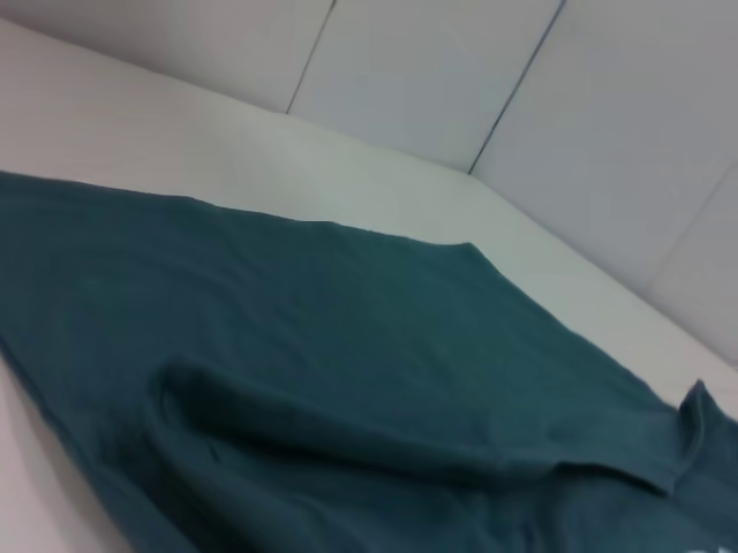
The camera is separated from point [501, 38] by 1.10 metres.
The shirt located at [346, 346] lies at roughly 0.45 metres from the camera.
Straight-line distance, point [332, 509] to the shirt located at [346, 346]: 0.15 metres.
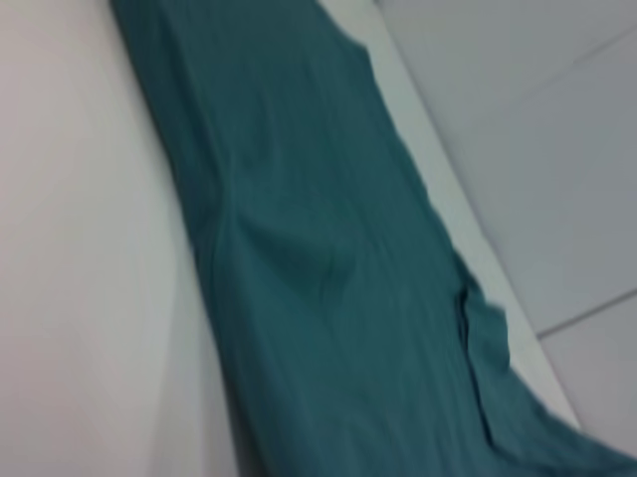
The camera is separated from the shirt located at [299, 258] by 0.34 metres.
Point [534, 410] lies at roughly 0.61 metres from the camera.
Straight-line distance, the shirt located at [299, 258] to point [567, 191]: 0.76 metres.
